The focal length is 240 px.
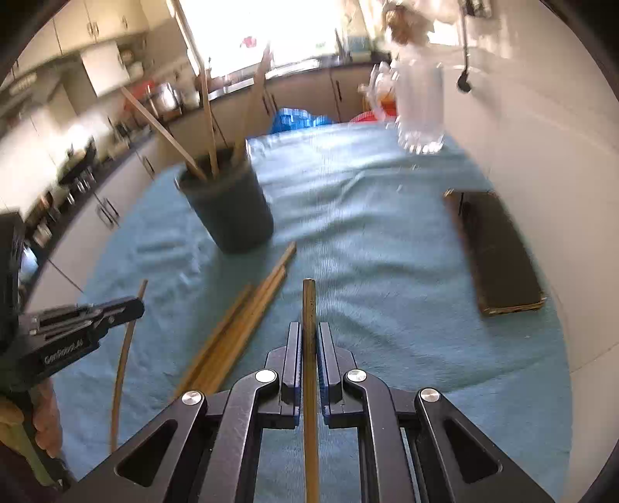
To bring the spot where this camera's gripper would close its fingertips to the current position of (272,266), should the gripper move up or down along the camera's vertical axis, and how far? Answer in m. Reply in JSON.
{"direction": "up", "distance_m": 0.038}

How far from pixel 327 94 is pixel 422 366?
53.64 inches

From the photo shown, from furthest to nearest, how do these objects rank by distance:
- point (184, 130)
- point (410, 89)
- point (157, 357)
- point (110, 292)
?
point (184, 130), point (110, 292), point (410, 89), point (157, 357)

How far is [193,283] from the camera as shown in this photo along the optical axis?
0.835 feet

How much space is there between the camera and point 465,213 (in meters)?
0.216

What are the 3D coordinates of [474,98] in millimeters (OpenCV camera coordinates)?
(396, -395, 335)

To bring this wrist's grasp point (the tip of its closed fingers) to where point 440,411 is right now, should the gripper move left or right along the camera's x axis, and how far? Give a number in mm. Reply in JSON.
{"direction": "right", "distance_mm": 40}

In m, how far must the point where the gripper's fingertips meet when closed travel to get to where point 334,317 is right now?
0.069

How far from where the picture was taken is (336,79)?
972mm

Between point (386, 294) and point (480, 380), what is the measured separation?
0.364ft

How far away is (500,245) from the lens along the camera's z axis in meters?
0.180

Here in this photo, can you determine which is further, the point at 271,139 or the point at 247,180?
the point at 271,139

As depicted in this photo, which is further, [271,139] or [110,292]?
[271,139]

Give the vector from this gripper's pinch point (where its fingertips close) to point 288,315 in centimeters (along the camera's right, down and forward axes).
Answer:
(-1.5, 0.5, 7.5)

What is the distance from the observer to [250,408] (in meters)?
0.062

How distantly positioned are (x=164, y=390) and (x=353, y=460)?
0.590 feet

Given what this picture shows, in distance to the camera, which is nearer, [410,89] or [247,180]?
[247,180]

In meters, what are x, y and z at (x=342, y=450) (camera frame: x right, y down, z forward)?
(0.026, 0.126, 0.126)

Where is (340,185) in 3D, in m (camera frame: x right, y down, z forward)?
(0.047, -0.109, 0.298)

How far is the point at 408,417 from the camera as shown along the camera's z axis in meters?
0.060

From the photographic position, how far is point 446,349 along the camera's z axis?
152mm

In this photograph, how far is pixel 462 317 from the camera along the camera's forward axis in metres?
0.162

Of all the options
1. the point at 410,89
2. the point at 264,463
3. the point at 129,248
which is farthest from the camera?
the point at 129,248

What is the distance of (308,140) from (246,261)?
0.300 metres

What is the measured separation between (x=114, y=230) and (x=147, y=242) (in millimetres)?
882

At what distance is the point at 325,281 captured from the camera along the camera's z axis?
0.709 ft

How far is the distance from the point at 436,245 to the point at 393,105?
101.0cm
